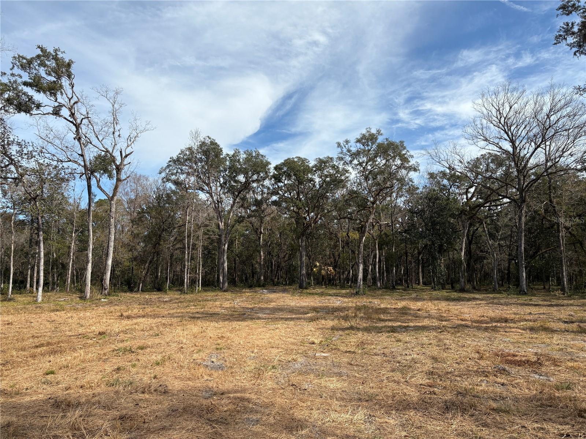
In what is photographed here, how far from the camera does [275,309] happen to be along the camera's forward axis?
1470 centimetres

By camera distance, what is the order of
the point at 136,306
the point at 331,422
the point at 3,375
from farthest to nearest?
the point at 136,306, the point at 3,375, the point at 331,422

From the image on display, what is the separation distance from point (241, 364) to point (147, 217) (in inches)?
1217

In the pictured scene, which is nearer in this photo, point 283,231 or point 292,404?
point 292,404

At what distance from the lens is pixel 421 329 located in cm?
941

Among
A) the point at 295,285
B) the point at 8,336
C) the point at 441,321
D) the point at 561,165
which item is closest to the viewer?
the point at 8,336

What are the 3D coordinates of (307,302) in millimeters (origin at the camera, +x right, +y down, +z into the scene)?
(896, 5010, 18016)

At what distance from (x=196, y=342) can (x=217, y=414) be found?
14.0 ft

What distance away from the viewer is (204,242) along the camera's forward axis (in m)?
35.7

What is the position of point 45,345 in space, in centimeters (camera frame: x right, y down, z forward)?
(-608, 309, 733)

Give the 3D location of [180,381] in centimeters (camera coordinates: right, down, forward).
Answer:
(-189, 272, 502)

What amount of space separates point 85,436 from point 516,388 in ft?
19.1

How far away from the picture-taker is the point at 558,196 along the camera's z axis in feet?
75.0

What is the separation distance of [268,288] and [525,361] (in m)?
28.4

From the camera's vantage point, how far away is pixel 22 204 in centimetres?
1700

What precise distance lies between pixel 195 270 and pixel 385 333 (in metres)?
37.1

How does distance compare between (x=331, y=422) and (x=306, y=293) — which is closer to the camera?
(x=331, y=422)

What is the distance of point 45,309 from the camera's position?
14.1m

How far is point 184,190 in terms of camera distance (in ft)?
92.5

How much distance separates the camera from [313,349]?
281 inches

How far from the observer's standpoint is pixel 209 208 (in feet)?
101

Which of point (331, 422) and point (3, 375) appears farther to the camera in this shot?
point (3, 375)

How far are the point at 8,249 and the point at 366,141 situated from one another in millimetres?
45715
